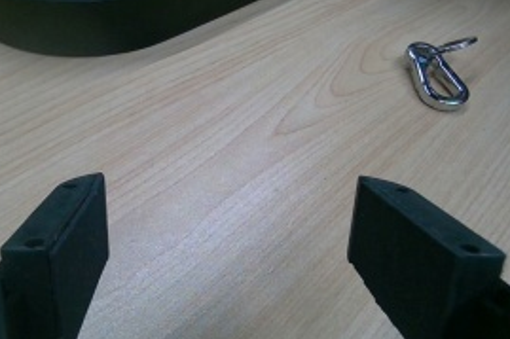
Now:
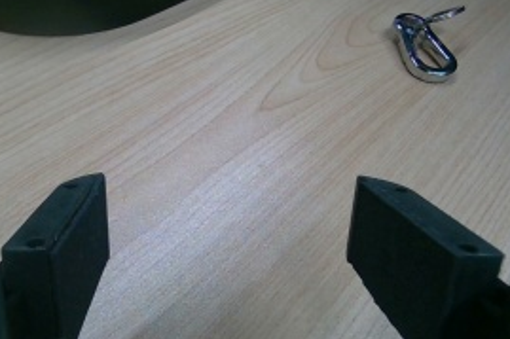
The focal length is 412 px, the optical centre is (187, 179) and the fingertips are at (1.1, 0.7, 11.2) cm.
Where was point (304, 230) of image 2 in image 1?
[318, 255]
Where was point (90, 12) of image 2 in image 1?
[111, 34]
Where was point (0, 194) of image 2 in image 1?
[24, 211]
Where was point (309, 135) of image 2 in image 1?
[324, 161]
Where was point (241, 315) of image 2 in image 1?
[257, 337]
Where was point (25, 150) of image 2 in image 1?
[48, 168]
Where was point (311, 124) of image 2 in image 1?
[325, 149]
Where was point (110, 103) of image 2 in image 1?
[130, 124]
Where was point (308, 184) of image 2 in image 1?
[322, 210]
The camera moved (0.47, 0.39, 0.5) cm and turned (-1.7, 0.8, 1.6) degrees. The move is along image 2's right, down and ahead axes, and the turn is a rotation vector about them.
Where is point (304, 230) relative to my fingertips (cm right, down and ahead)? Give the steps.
Same point in image 1: (318, 255)
Lens distortion: small
Without the rotation = (318, 255) rotated by (1.7, -0.8, -1.6) degrees = (313, 239)
Disparity in x = 313 - 304 = 9 px, too small to triangulate
Depth by eye ≈ 14.4 cm
Right of the camera = (x - centre x) * depth / focal length = (304 - 187) * 14.4 / 412 = 4.1 cm
Down from the camera = (y - centre y) * depth / focal length = (230 - 179) * 14.4 / 412 = 1.8 cm
Offset = (right, down, depth) - fingertips = (4.1, 1.8, 14.4) - (1.1, 0.7, 11.2) = (3.0, 1.1, 3.2) cm
Between the fingers? no
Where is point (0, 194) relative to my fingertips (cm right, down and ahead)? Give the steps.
Same point in image 1: (24, 211)
Lens distortion: small
Without the rotation = (24, 211) rotated by (1.7, -0.8, -1.6) degrees = (18, 204)
Disparity in x = 18 - 0 = 18 px
Pixels from centre = 18 - 187 = -169 px
Depth = (focal length * move right - pixels from centre * move ahead) / disparity = (412 * 0.47 - (-169) * 0.5) / 18 = (193.64 - (-84.5)) / 18 = 278.14 / 18 = 15.5 cm
Right of the camera = (x - centre x) * depth / focal length = (0 - 187) * 15.5 / 412 = -7.0 cm
Down from the camera = (y - centre y) * depth / focal length = (194 - 179) * 15.5 / 412 = 0.6 cm
Offset = (right, down, depth) - fingertips = (-7.0, 0.6, 15.5) - (1.1, 0.7, 11.2) = (-8.1, -0.1, 4.3) cm
Between the fingers? no
